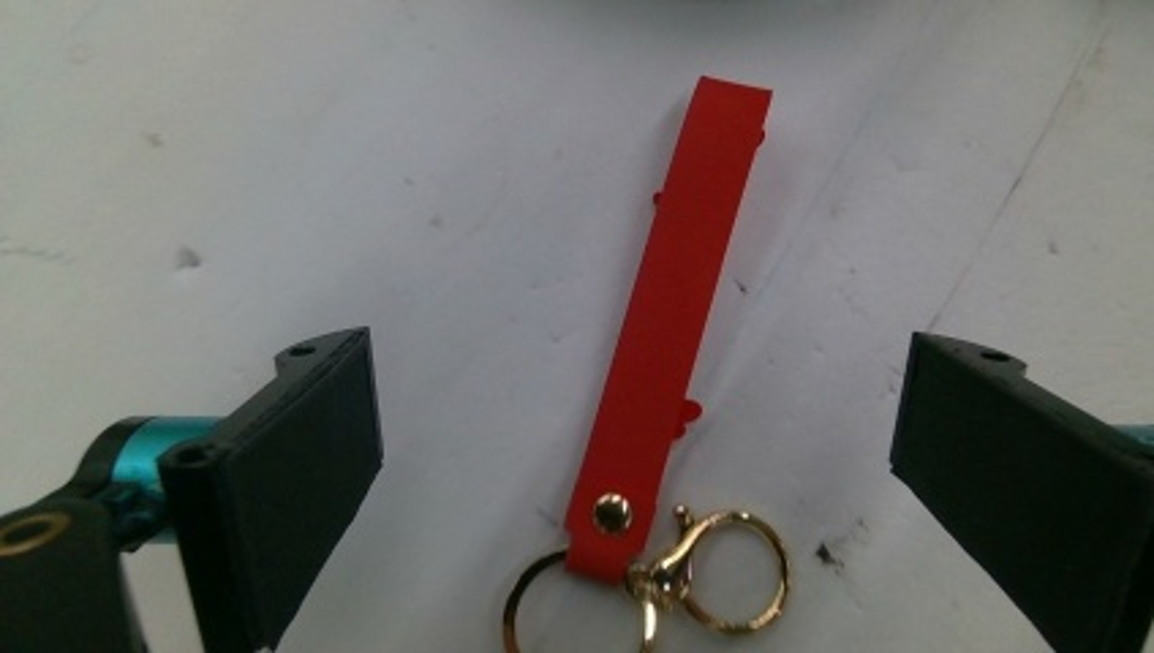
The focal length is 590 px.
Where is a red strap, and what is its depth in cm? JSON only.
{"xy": [643, 414], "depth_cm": 11.9}
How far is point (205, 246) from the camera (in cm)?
13.8
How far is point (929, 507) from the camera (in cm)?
8.8
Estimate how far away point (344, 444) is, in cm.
8.4
